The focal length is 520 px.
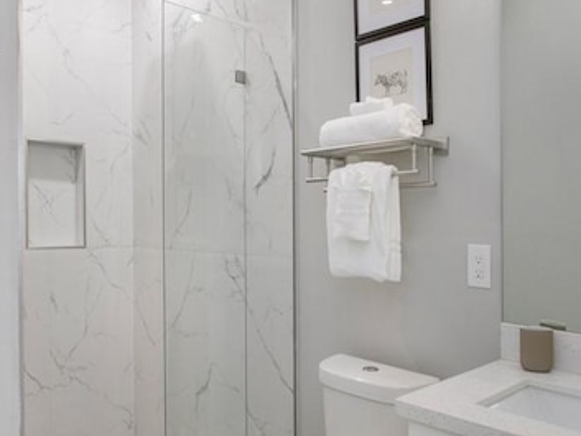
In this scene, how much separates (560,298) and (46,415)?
2421 millimetres

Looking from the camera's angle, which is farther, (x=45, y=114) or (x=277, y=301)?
(x=45, y=114)

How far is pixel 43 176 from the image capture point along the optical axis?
267cm

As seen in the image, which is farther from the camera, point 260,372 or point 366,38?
point 260,372

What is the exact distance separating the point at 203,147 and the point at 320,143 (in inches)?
21.4

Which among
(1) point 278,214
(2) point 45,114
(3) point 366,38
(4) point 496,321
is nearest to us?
(4) point 496,321

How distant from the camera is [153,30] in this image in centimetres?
279

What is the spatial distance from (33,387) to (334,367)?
1.70 m

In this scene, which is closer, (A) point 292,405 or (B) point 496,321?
(B) point 496,321

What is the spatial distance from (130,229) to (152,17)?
1.16m

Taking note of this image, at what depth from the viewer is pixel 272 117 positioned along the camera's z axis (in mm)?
2174

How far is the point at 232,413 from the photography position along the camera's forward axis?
219 cm

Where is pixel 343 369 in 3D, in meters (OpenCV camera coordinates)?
(0.17, 0.49, 1.68)

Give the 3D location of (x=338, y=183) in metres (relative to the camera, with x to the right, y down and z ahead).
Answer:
(0.15, -0.11, 1.66)

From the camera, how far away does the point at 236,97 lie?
85.3 inches

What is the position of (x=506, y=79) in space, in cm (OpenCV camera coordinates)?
(61, -39, 149)

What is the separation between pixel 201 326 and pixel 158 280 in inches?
27.7

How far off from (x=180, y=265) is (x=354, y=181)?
0.90 metres

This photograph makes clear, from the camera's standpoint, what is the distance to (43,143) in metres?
2.64

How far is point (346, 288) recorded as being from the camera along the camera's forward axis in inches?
76.0

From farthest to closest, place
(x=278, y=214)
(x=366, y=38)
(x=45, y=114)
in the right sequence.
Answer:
1. (x=45, y=114)
2. (x=278, y=214)
3. (x=366, y=38)

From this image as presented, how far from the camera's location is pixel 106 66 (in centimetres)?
286

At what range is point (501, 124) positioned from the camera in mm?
1502
